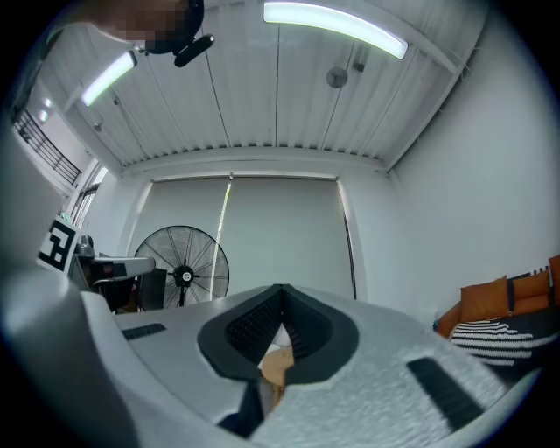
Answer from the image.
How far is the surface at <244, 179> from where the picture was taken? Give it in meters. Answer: Around 2.022 meters
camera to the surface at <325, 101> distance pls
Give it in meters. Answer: Around 1.264 meters
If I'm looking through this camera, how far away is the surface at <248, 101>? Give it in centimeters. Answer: Around 127.9 centimeters
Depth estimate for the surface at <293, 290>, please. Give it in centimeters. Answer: Around 9.7 centimeters
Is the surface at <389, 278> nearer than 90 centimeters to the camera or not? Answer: Nope
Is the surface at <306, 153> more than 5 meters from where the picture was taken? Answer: Nope
